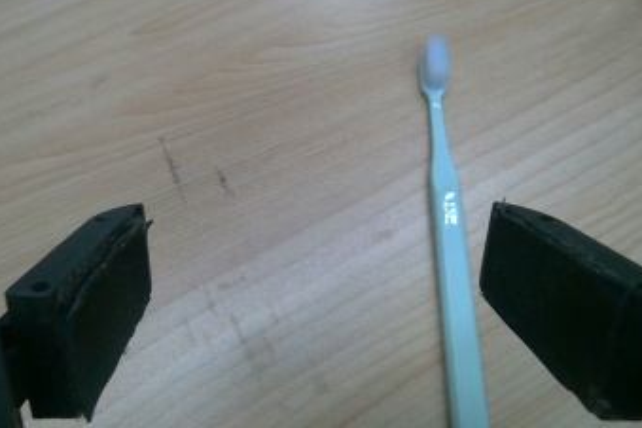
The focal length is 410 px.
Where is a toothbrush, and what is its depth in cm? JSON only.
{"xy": [449, 249], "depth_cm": 17.2}
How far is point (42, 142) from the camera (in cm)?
21.9
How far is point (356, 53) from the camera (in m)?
0.226
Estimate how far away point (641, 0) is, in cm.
22.4
